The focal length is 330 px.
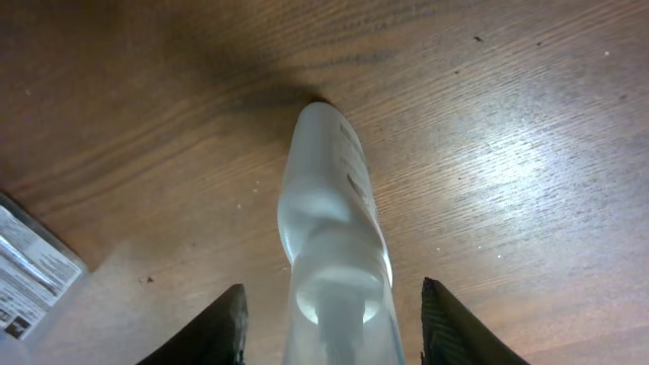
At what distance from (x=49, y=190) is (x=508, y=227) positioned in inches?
12.06

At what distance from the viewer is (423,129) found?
7.43 inches

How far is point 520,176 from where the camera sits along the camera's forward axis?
0.202 metres

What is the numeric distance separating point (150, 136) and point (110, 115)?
0.024 metres

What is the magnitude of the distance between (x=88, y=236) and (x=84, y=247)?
0.041 feet

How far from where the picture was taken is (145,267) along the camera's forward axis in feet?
0.804

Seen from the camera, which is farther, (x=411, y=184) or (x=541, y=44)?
(x=411, y=184)

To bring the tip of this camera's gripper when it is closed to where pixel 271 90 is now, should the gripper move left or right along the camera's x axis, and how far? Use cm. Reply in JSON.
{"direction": "left", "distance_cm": 2.7}

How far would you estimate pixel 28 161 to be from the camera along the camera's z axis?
0.204 m

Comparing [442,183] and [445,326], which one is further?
[442,183]

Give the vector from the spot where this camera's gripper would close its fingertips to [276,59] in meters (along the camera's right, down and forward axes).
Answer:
(-0.023, -0.099, 0.077)

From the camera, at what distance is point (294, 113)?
185mm

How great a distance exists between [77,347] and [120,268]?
0.121 m

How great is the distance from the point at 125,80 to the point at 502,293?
0.964ft

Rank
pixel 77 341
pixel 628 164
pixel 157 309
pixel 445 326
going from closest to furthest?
pixel 445 326, pixel 628 164, pixel 157 309, pixel 77 341

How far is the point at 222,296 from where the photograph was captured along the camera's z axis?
0.272 ft

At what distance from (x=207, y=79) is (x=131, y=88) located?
4.4 centimetres

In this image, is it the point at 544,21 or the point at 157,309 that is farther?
the point at 157,309

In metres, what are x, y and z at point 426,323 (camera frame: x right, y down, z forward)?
(0.029, 0.039, 0.090)

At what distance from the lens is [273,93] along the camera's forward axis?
180mm

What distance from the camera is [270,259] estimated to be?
0.239 metres

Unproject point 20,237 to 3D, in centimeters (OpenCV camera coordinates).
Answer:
(-20.2, 3.8, 21.8)

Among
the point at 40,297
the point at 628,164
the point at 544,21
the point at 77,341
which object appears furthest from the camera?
the point at 77,341

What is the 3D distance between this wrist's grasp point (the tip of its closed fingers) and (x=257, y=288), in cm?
17.3

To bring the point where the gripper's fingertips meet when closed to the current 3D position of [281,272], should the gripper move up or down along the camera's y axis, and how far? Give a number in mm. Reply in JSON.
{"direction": "down", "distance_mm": 33}

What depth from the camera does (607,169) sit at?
199mm

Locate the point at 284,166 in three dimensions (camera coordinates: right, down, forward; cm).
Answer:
(-2.3, -0.9, 20.2)
